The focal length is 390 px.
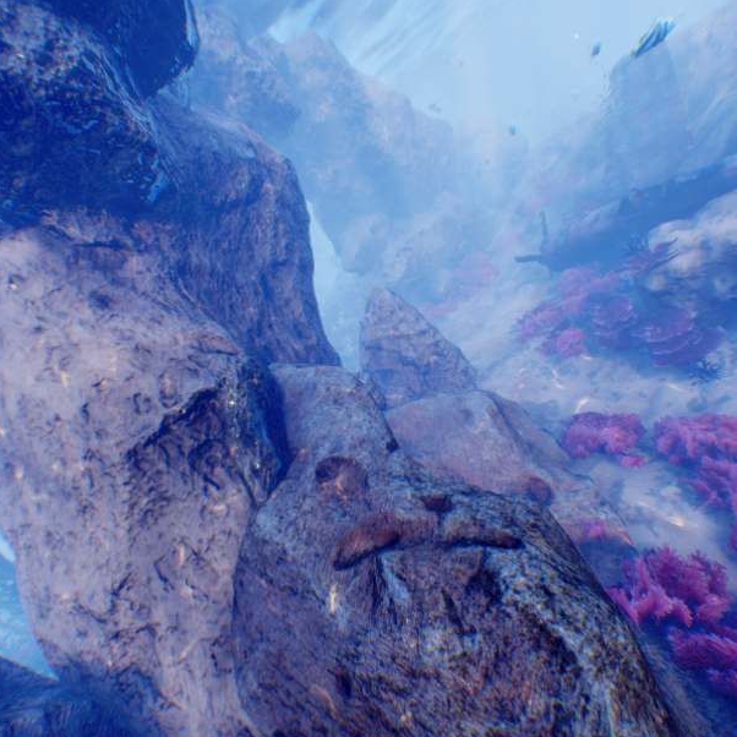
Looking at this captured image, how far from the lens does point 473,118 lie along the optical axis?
28.7 meters

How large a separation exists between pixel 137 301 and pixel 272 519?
3610 mm

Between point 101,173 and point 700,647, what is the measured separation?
9.07 meters

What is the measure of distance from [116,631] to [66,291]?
4.27 metres

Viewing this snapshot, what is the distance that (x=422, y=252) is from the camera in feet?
63.3

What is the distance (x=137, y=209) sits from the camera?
6242 millimetres

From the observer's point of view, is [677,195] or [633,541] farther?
[677,195]

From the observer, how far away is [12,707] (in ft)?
14.6

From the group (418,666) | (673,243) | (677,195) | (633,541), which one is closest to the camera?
(418,666)

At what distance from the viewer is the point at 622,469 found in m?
7.15

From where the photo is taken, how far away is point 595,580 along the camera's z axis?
3.07 meters

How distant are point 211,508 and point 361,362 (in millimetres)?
7728

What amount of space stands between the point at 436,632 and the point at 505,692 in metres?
0.54

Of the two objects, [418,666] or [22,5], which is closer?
[418,666]

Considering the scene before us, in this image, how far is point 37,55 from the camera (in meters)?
4.42

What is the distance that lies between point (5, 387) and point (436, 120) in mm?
25614

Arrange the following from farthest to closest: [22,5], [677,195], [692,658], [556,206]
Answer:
[556,206] → [677,195] → [22,5] → [692,658]

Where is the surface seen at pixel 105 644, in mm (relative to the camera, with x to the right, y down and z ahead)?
(-3025, 3181, 4565)

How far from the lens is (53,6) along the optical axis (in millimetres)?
4549

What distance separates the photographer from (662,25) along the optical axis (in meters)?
7.66

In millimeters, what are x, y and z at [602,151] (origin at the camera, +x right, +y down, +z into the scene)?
(10187, -9442, 16853)

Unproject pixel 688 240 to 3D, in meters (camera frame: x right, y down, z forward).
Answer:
(7.01, -2.80, 8.47)

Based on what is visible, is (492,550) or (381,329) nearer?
(492,550)
